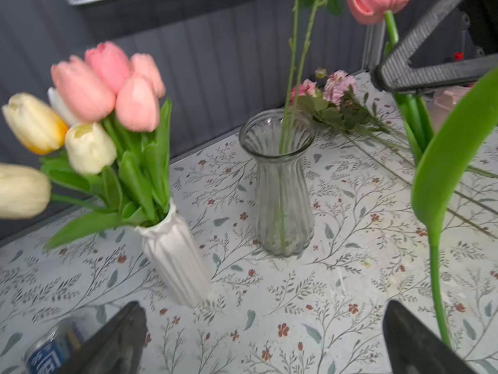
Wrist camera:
How far does the arm still need to advance before the fingertips are even with the coral-pink tulip at column 138, row 112? Give it in cm. Reply in plain English. Answer: 14.2 centimeters or so.
Find the left/right offset of the coral-pink tulip at column 138, row 112 relative to the tips of the gripper. Give it in cm. Reply in plain English. Answer: 9.7 centimeters to the left, roughly.
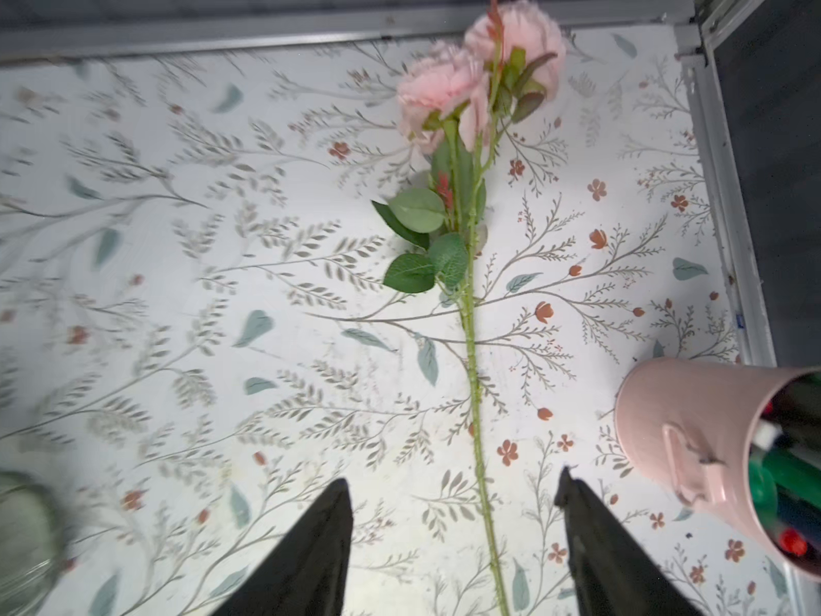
How far does the arm still need to advance before the fingertips are even with the pink pen bucket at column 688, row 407? Give it in cm. Reply in plain English. Answer: 9.9 centimeters or so.
Find the left/right offset of the pink pen bucket relative to the tips of the gripper. Give it in cm. Reply in plain English. Answer: 13.5 centimeters to the right, roughly.
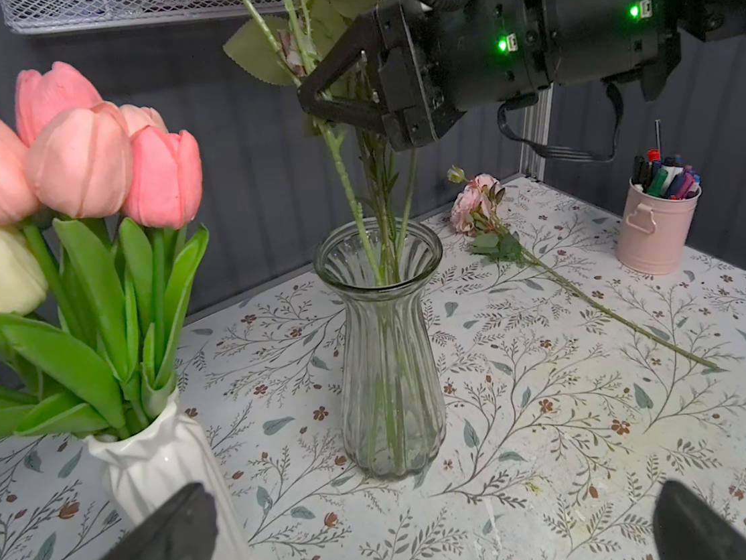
How far does the arm still need to advance before the fingertips are even with the vase at column 392, row 392? Give it in cm. Reply in plain English. Answer: 20.9 centimeters or so.
Find the left/right offset of the vase at column 392, row 392 relative to the tips of the gripper. Give it in cm. Reply in plain English. Answer: 3.0 centimeters to the left, roughly.
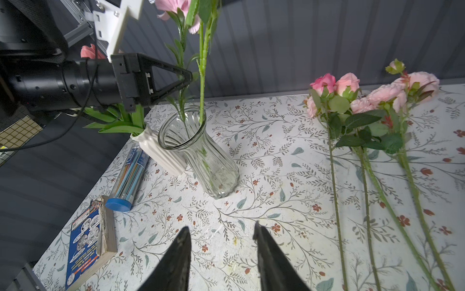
How far does the arm still need to advance before the fingertips are even with the thin stem at column 330, row 144? Give it in cm. Reply in plain English. Answer: 25.5 centimeters or so.
Find the left/right offset of the white vase at column 170, row 160 relative to the tips of the gripper. Give it in cm. Reply in plain English. Answer: 16.0 centimeters to the left, roughly.
